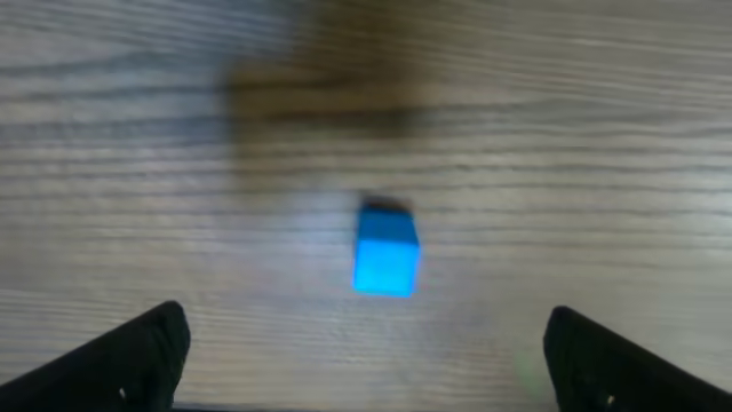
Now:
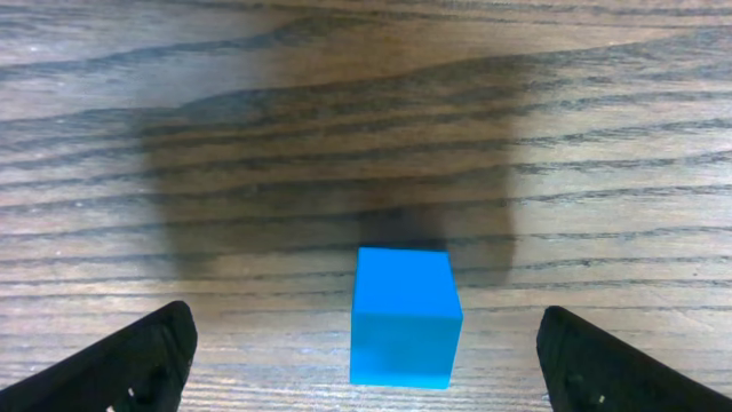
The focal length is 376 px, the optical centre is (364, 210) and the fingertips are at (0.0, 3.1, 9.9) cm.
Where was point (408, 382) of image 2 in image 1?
[388, 289]
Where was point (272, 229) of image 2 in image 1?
[305, 197]
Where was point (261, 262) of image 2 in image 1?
[296, 219]
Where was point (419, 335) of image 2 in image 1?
[396, 259]
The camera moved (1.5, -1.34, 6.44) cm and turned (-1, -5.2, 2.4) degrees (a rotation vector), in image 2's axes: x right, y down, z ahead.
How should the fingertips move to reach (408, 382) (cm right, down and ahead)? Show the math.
Match in image 1: (388, 289)
Lens distortion: small
Without the rotation = (388, 289) rotated by (1, 5.2, -2.4) degrees = (426, 281)
Disparity in y = 281 − 382 = -101 px
Pixels from centre = 281 − 210 = 71 px
Depth = (focal length × move down − pixels from centre × move ahead) / disparity = (376 × (-1.34) − 71 × 6.44) / (-101) = (-503.84 − 457.24) / (-101) = -961.08 / (-101) = 9.5 cm
Right of the camera = (x − centre x) × depth / focal length = (408 − 364) × 9.5 / 376 = 1.1 cm
Down from the camera = (y − centre y) × depth / focal length = (382 − 210) × 9.5 / 376 = 4.3 cm
From the fingertips = (right, down, depth) − fingertips = (1.1, 4.3, 9.5) − (0.0, 3.1, 9.9) = (1.1, 1.2, -0.4) cm
Between the fingers? yes
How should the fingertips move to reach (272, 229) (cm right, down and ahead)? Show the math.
Match in image 1: (305, 197)
Lens distortion: small
Without the rotation = (305, 197) rotated by (1, 5.2, -2.4) degrees = (339, 192)
Disparity in x = 339 − 272 = 67 px
Pixels from centre = 339 − 364 = -25 px
Depth = (focal length × move right − pixels from centre × move ahead) / disparity = (376 × 1.5 − (-25) × 6.44) / 67 = (564 − (-161)) / 67 = 725 / 67 = 10.8 cm
Right of the camera = (x − centre x) × depth / focal length = (272 − 364) × 10.8 / 376 = -2.6 cm
Down from the camera = (y − centre y) × depth / focal length = (229 − 210) × 10.8 / 376 = 0.5 cm
From the fingertips = (right, down, depth) − fingertips = (-2.6, 0.5, 10.8) − (0.0, 3.1, 9.9) = (-2.6, -2.6, 0.9) cm
Between the fingers? no
